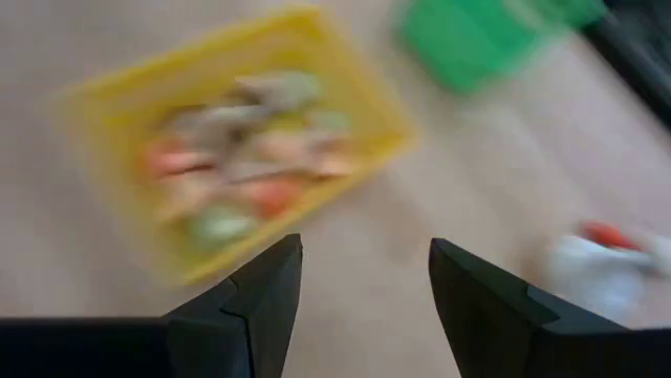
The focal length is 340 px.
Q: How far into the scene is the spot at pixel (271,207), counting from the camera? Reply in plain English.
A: 0.207 m.
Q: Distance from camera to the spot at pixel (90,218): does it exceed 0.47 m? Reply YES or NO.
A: NO
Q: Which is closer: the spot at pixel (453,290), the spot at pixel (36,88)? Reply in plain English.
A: The spot at pixel (453,290), I think.
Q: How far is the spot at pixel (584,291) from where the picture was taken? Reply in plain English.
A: I'd estimate 0.269 m.
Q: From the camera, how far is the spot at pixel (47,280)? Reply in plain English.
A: It's 0.187 m away.
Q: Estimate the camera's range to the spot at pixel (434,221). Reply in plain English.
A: Roughly 0.261 m from the viewpoint.
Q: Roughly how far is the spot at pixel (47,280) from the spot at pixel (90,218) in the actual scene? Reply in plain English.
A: It comes to 0.039 m.
